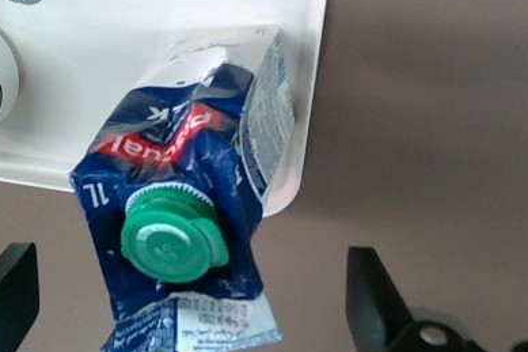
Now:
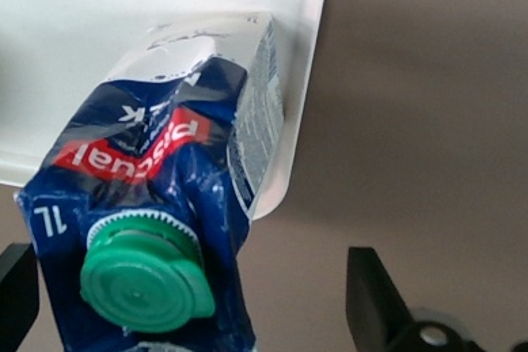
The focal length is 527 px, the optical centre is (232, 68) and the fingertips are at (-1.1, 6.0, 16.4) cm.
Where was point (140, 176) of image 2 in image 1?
[165, 160]
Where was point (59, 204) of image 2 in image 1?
[102, 181]
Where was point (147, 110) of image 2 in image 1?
[170, 110]
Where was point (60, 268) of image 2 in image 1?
[105, 231]
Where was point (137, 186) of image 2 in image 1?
[164, 167]
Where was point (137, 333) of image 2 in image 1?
[168, 284]
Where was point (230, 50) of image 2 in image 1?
[239, 58]
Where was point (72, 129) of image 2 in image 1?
[108, 127]
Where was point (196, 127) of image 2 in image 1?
[209, 117]
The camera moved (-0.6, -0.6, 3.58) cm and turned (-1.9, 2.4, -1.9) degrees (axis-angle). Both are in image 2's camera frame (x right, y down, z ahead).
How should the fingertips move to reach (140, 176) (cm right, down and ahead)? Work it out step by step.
In image 1: (165, 160)
Lens distortion: small
Without the rotation = (165, 160) rotated by (1.9, -2.4, 1.9) degrees = (140, 140)
Shift in y = 140 - 176 = -36 px
Pixels from centre = 140 - 68 = 72 px
Depth = (focal length * move down - pixels from centre * move ahead) / shift = (527 * (-0.6) - 72 * 3.58) / (-36) = (-316.2 - 257.76) / (-36) = -573.96 / (-36) = 15.9 cm
Right of the camera = (x - centre x) * depth / focal length = (140 - 232) * 15.9 / 527 = -2.8 cm
Down from the camera = (y - centre y) * depth / focal length = (176 - 68) * 15.9 / 527 = 3.3 cm
Offset = (right, down, depth) - fingertips = (-2.8, 3.3, 15.9) - (-1.1, 6.0, 16.4) = (-1.7, -2.7, -0.5) cm
Is that point where the fingertips would close? no
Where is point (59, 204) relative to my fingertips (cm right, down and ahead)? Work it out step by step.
In image 1: (102, 181)
Lens distortion: small
Without the rotation = (102, 181) rotated by (1.9, -2.4, 1.9) degrees = (76, 159)
Shift in y = 159 - 204 = -45 px
Pixels from centre = 159 - 68 = 91 px
Depth = (focal length * move down - pixels from centre * move ahead) / shift = (527 * (-0.6) - 91 * 3.58) / (-45) = (-316.2 - 325.78) / (-45) = -641.98 / (-45) = 14.3 cm
Right of the camera = (x - centre x) * depth / focal length = (59 - 232) * 14.3 / 527 = -4.7 cm
Down from the camera = (y - centre y) * depth / focal length = (204 - 68) * 14.3 / 527 = 3.7 cm
Offset = (right, down, depth) - fingertips = (-4.7, 3.7, 14.3) - (-1.1, 6.0, 16.4) = (-3.6, -2.3, -2.1) cm
Is that point where the fingertips would close? no
